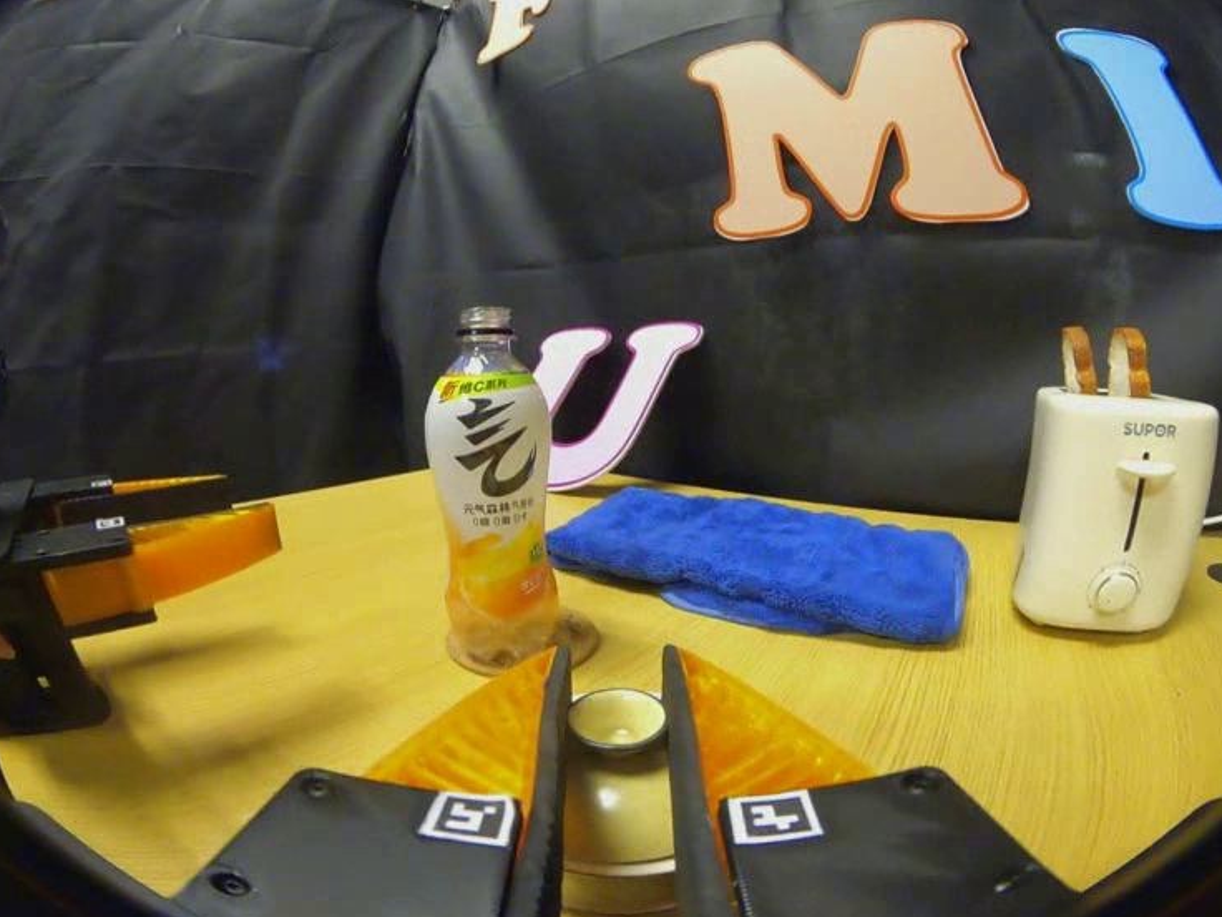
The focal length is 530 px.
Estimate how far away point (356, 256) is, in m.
0.982
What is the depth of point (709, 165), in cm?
66.3
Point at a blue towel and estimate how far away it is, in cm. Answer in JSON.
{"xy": [764, 563], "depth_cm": 36.9}
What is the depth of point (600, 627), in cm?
34.5
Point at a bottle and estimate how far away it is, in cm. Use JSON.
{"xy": [483, 422], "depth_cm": 23.7}
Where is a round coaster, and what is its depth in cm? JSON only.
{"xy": [573, 630], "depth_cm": 33.0}
